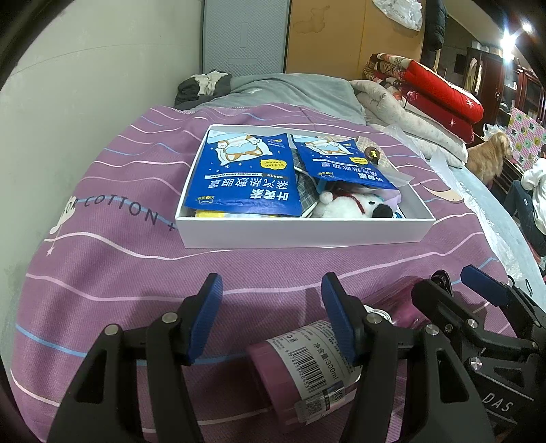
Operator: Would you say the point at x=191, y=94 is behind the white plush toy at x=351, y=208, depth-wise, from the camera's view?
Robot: yep
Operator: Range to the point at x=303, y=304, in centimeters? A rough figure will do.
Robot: about 14 cm
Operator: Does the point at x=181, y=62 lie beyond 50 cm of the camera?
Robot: yep
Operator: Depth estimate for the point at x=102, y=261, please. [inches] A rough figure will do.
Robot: about 5 in
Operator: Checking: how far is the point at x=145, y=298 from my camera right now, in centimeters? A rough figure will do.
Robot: about 12 cm
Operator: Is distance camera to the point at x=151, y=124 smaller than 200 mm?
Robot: nope
